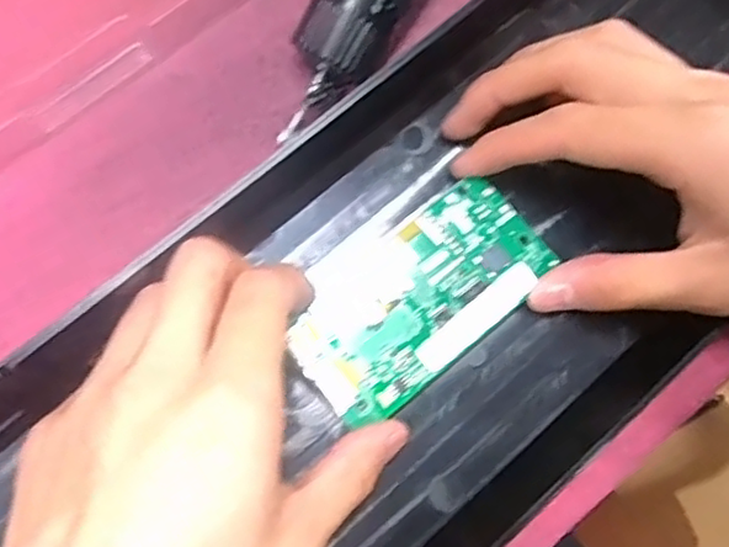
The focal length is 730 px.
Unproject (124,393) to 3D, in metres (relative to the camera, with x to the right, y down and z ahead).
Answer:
(-0.062, 0.031, 0.187)

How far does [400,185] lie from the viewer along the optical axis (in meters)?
0.275

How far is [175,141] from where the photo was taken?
277mm

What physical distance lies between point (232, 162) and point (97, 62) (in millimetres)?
66

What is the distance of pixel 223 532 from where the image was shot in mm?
174

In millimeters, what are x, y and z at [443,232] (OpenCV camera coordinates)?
(29, -15, 265)

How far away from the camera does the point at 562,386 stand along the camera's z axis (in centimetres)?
26.2

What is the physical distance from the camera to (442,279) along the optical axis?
26.1cm

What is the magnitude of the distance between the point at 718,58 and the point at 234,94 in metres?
0.200

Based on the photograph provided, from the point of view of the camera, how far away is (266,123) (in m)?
0.282

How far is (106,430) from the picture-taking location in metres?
0.184

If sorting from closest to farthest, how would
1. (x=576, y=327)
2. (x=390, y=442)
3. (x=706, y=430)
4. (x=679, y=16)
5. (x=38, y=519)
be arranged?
1. (x=38, y=519)
2. (x=390, y=442)
3. (x=576, y=327)
4. (x=679, y=16)
5. (x=706, y=430)

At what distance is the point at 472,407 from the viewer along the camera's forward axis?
25.8 cm

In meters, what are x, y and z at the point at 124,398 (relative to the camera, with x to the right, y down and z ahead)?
(-0.062, 0.032, 0.186)

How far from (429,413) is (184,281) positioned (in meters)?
0.099

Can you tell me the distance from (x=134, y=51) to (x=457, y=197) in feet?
0.450

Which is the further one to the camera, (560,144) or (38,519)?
(560,144)

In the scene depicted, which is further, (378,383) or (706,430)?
(706,430)

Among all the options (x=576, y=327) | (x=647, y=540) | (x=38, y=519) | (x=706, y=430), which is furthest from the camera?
(x=647, y=540)

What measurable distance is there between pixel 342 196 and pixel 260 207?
0.039 m

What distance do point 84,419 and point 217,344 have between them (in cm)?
4.0

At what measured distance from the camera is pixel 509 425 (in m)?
0.260

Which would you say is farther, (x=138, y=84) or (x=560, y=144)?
(x=138, y=84)
